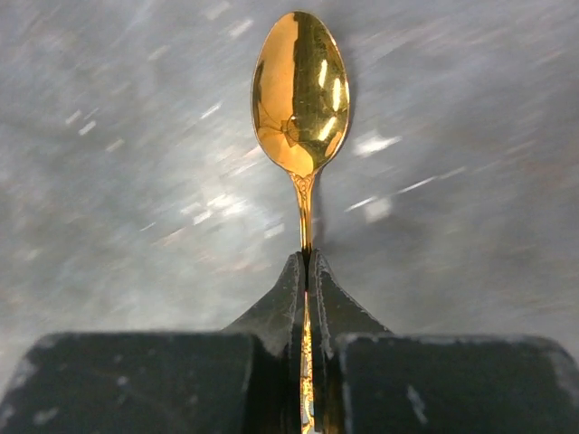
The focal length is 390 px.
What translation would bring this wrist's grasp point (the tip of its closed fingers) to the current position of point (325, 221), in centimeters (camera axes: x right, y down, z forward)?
(0.7, -1.6, 0.6)

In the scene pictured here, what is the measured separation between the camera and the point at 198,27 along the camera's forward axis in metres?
0.149

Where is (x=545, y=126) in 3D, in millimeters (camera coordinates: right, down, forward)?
(89, -32, 130)

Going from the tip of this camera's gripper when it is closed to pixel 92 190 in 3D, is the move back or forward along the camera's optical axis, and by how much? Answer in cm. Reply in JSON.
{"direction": "forward", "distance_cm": 2.5}

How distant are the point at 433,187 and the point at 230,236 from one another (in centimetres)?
8.4

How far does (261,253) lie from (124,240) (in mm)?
62

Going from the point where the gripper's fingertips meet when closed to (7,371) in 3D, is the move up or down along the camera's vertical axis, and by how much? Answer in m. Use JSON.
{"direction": "down", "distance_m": 0.063}

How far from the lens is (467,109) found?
13.5 centimetres

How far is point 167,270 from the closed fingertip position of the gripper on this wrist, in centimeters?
6.6

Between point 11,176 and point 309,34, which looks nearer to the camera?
point 309,34

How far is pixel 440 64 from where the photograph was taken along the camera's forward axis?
0.133 metres

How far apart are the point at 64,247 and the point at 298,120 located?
12.5 centimetres

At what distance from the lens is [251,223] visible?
0.531 feet

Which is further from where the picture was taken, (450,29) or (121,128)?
(121,128)

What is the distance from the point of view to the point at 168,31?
152mm

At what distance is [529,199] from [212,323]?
139mm

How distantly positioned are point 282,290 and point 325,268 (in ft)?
0.082

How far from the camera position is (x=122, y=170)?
0.169m

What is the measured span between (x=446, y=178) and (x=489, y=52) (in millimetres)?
45

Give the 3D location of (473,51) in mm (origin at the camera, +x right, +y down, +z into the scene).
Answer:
(63, -57, 130)

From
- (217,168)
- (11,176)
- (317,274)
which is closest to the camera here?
(317,274)

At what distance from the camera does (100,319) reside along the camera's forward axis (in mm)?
189

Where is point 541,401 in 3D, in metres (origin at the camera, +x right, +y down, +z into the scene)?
(0.020, 0.015, 0.030)

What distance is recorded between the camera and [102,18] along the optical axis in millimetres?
156

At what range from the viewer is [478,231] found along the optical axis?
0.469ft

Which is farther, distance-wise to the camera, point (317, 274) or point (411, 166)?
point (411, 166)

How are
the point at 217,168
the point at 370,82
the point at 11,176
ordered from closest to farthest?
the point at 370,82 → the point at 217,168 → the point at 11,176
